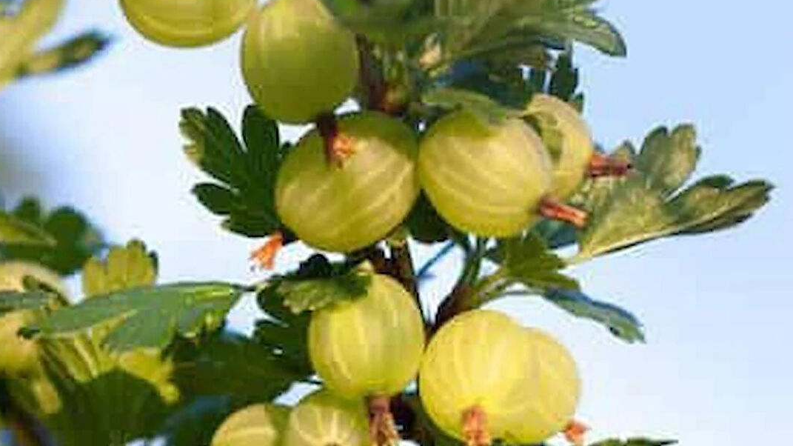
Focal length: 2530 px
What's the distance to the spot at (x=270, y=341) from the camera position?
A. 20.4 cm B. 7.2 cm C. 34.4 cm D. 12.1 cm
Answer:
C
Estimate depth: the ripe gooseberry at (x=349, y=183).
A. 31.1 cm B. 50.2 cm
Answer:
A
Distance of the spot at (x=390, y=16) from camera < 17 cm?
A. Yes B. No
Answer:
B
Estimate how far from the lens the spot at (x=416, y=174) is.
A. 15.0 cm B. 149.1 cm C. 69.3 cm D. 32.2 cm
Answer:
D
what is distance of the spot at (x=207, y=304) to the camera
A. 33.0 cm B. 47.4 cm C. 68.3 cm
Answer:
A
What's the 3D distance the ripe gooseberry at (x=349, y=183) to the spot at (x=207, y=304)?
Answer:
3.0 cm
